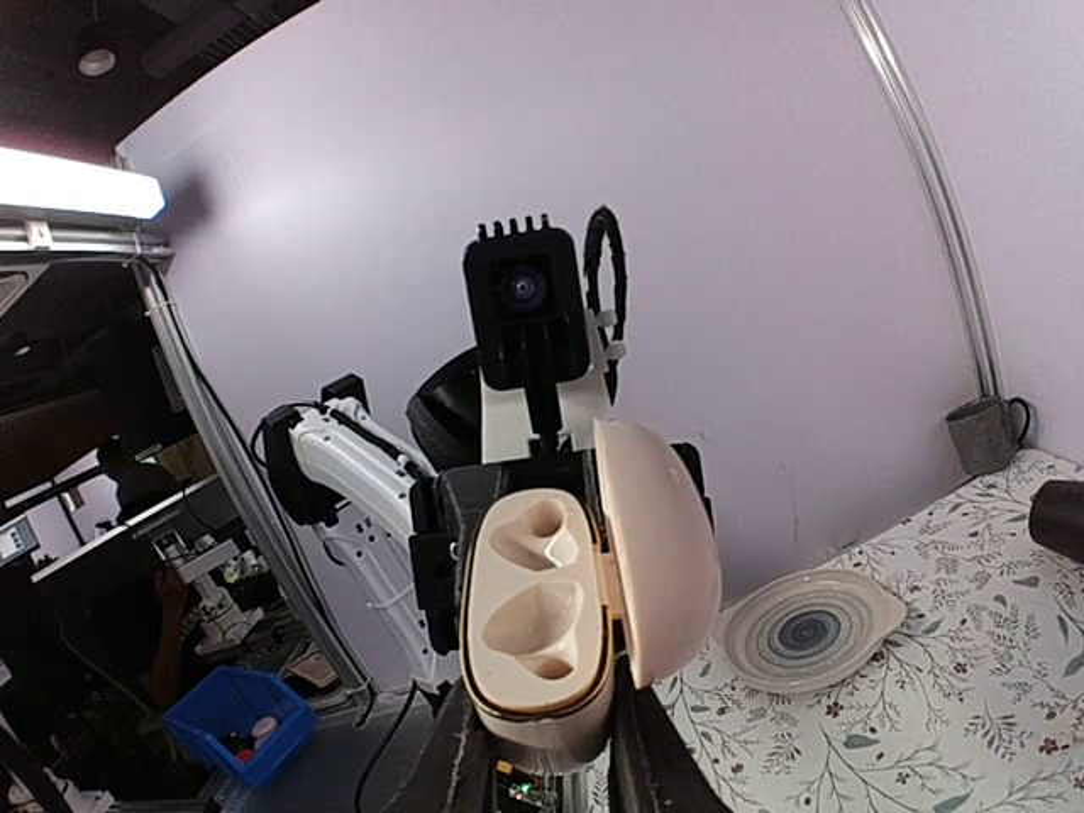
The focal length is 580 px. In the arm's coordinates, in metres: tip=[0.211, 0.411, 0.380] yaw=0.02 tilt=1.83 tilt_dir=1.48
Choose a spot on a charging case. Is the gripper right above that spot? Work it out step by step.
Charging case: at (563, 591)
Where the gripper would land: (552, 699)
Error right in the picture ~ 0.012 m
Error up in the picture ~ -0.008 m (as if seen from straight overhead; perspective puts the point's pixel above the landing spot)
Picture right, in the arm's axes = (cos(yaw), sin(yaw)) = (cos(0.02), sin(0.02)) = (1.000, 0.020)
Picture up, in the arm's axes = (-sin(yaw), cos(yaw)) = (-0.020, 1.000)
Move = error right * picture right + error up * picture up = 0.012 * (1.000, 0.020) + (-0.008) * (-0.020, 1.000) = (0.012, -0.008) m
Goal = tip + move = (0.211, 0.411) + (0.012, -0.008) = (0.223, 0.403) m
Length of the move = sqrt(0.012**2 + (-0.008)**2) = 0.014 m
Lined up (within 0.02 m)? 0.014 < 0.02, so yes
